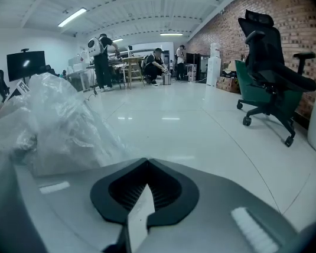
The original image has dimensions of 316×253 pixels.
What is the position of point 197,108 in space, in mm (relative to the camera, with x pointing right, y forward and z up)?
(374, 797, 168)

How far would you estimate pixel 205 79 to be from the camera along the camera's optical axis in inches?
111.59

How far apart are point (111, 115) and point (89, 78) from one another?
4450 mm

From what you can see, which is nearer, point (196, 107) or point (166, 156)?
point (166, 156)

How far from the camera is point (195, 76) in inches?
133.04

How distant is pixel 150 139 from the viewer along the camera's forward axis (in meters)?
0.440

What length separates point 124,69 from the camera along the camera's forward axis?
385.2 cm

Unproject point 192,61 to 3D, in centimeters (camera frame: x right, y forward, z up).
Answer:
(155.1, 316.9, 276.4)

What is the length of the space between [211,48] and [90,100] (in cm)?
335.1

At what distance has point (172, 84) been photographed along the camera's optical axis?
2.471 metres

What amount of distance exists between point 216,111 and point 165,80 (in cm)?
201.2

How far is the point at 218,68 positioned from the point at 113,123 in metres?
2.976

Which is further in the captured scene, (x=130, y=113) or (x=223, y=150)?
(x=130, y=113)

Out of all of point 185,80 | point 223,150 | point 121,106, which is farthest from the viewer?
point 185,80

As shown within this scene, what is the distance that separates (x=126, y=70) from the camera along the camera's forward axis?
4072 mm

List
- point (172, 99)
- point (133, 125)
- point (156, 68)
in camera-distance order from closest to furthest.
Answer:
point (133, 125) → point (172, 99) → point (156, 68)

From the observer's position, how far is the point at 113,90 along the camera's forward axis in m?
1.882

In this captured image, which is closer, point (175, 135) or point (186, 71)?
point (175, 135)

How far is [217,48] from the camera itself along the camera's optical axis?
1.730m

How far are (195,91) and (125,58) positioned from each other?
5.257ft

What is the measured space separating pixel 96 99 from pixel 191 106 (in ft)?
4.832

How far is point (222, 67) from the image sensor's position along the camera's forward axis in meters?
2.032

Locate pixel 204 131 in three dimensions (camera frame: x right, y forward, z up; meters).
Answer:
(0.264, 0.484, -0.032)
